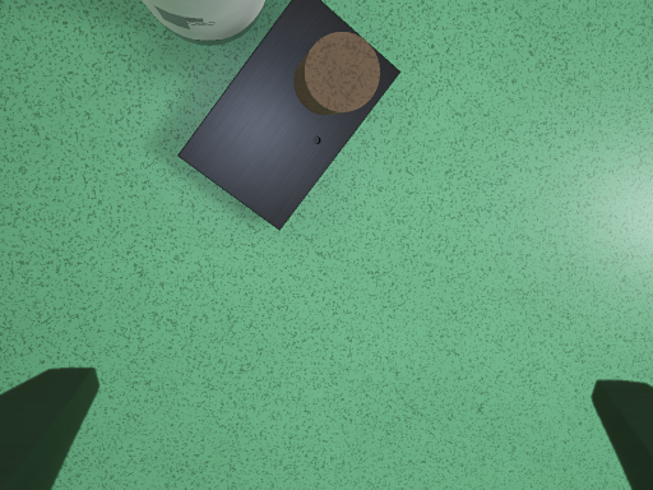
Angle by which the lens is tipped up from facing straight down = 15°
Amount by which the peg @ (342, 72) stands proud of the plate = 47 mm
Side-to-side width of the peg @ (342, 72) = 32 mm
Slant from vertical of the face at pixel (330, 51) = 90°
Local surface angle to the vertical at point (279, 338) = 90°
